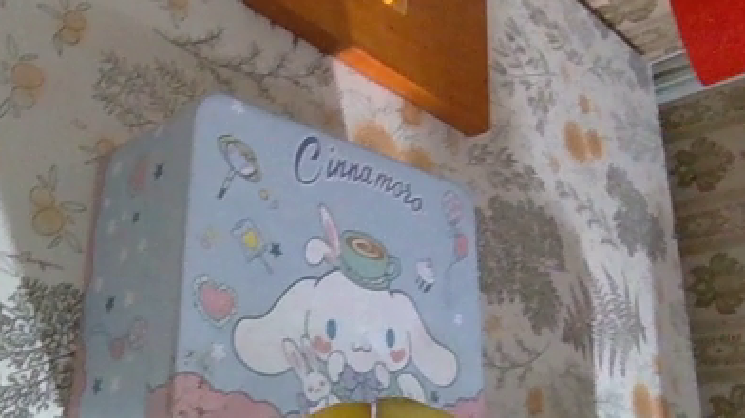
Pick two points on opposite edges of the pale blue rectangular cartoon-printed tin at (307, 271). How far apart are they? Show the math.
True span: about 18.3 cm
Endpoints: (88, 281), (475, 265)
Apparent span = sqrt((475 - 88)^2 + (281 - 265)^2) = 387 px
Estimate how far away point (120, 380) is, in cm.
26.0
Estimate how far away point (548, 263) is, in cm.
58.5
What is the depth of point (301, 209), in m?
0.30
